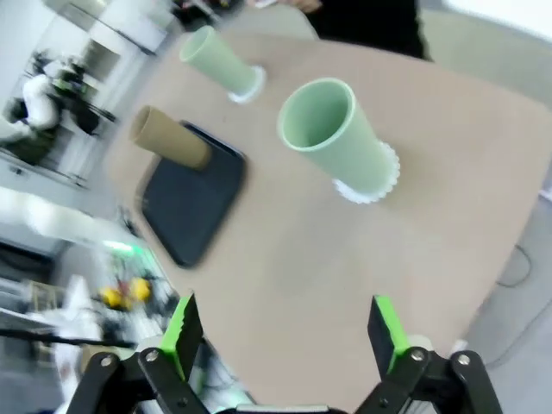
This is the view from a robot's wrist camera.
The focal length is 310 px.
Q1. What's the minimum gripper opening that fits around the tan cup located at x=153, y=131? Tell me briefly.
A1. It measures about 71 mm.

